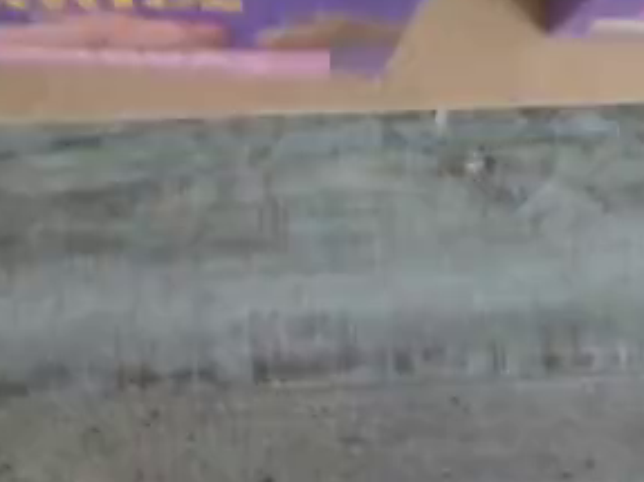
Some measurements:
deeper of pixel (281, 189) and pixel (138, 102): pixel (281, 189)
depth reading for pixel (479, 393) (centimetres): 46.9
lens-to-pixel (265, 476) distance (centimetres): 47.0
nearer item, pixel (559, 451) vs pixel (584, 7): pixel (584, 7)
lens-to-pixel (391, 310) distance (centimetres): 47.1
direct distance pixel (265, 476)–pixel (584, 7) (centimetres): 20.6
